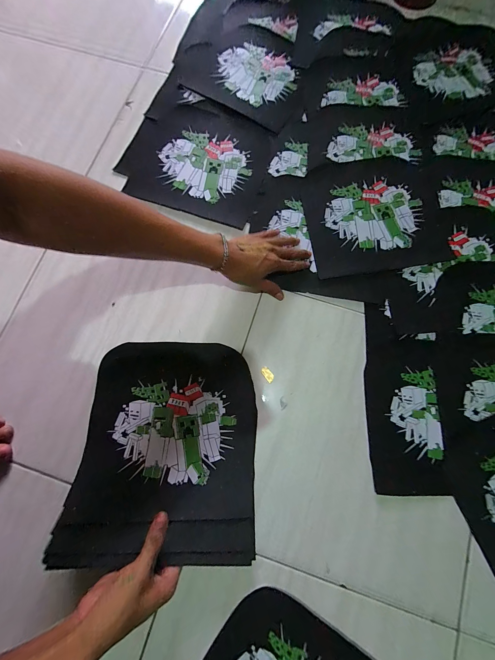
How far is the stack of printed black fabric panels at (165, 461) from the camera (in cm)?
37.3
